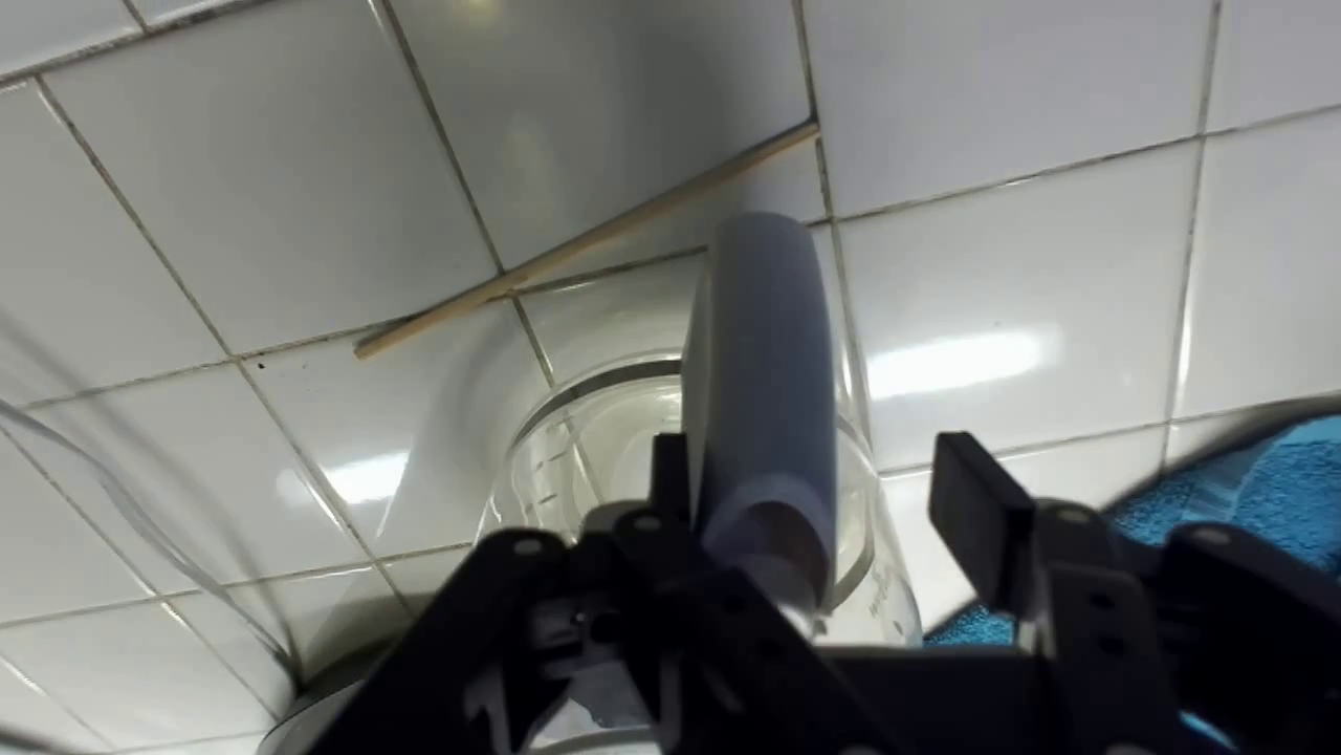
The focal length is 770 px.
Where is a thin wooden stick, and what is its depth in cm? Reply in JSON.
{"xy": [705, 181], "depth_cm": 24.0}
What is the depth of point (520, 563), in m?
0.11
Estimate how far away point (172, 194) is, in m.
0.25
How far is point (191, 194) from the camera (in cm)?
24.9
